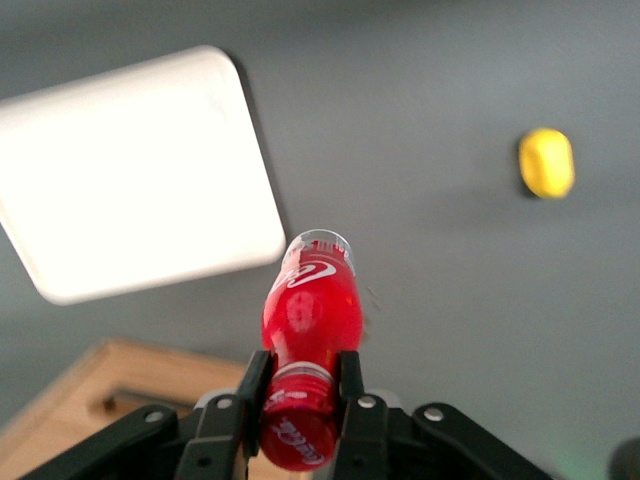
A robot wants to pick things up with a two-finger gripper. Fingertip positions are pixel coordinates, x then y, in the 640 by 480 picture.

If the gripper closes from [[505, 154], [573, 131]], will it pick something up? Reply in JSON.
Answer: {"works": true}

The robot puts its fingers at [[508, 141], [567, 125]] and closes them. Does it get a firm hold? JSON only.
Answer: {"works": true}

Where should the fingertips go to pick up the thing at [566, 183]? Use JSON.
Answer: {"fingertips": [[505, 169], [577, 144]]}

